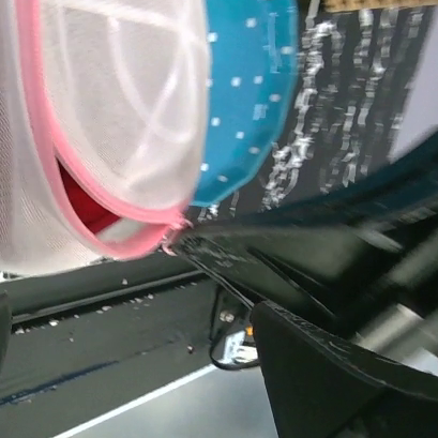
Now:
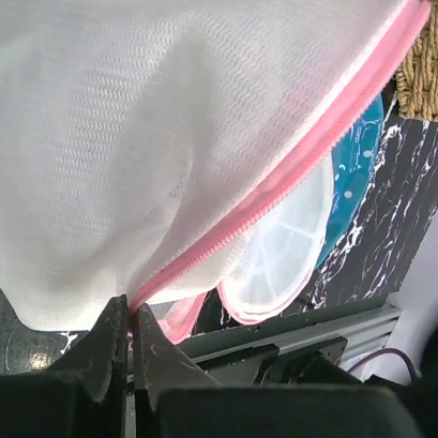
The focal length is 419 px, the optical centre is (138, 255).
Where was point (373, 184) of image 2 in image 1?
[314, 90]
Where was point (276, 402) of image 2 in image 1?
on the gripper
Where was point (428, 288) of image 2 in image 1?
hidden
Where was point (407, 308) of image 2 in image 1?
hidden
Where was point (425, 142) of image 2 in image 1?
[372, 41]
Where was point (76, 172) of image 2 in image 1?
out of view
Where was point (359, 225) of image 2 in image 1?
[305, 136]
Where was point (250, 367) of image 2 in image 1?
[203, 291]
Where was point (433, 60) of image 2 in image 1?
out of view
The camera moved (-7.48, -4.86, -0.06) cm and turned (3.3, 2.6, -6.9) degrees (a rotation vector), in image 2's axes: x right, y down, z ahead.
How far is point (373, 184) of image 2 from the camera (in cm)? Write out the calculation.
Match in image 1: (314, 90)
Lens distortion: small
Without the rotation = (314, 90) rotated by (-3.3, -2.6, 6.9) degrees = (305, 140)
Disparity in x = 305 - 373 = -68 px
Pixels from centre = 305 - 138 = 167 px
Depth = (focal length × move right - pixels from centre × move ahead) / disparity = (419 × (-7.48) - 167 × (-0.06)) / (-68) = (-3134.12 - (-10.02)) / (-68) = -3124.1 / (-68) = 45.9 cm
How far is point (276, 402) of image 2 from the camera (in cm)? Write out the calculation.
Match in image 1: it moves with the camera, so can't triangulate
Estimated depth ≈ 3.4 cm
